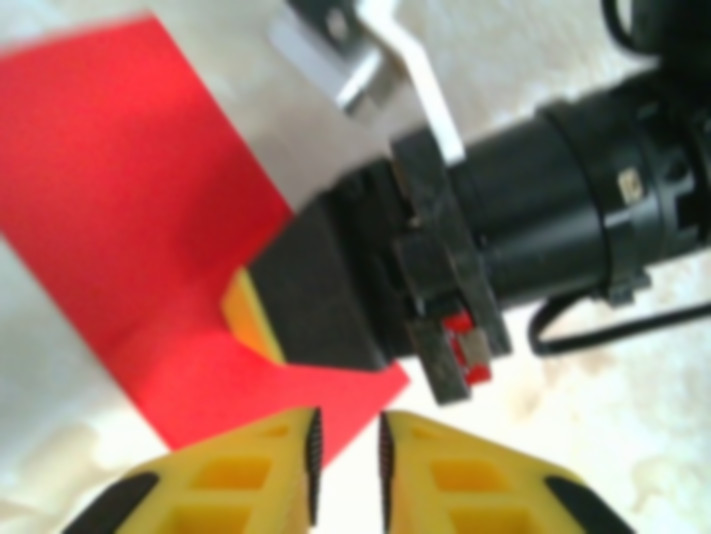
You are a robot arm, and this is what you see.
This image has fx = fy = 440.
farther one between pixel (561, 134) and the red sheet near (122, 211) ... red sheet near (122, 211)
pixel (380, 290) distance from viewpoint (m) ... 0.137
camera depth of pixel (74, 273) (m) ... 0.159
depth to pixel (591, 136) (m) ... 0.115
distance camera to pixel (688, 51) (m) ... 0.097
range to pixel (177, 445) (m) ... 0.162
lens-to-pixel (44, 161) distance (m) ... 0.162
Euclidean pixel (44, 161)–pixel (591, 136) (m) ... 0.185
